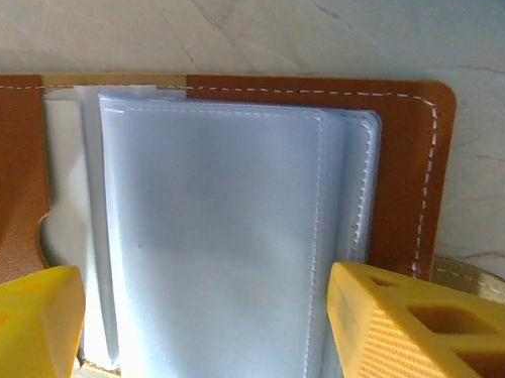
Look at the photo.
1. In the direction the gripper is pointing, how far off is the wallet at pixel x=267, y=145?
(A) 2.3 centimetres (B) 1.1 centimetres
(B) 1.1 centimetres
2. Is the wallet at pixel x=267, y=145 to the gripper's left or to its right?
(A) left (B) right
(B) right
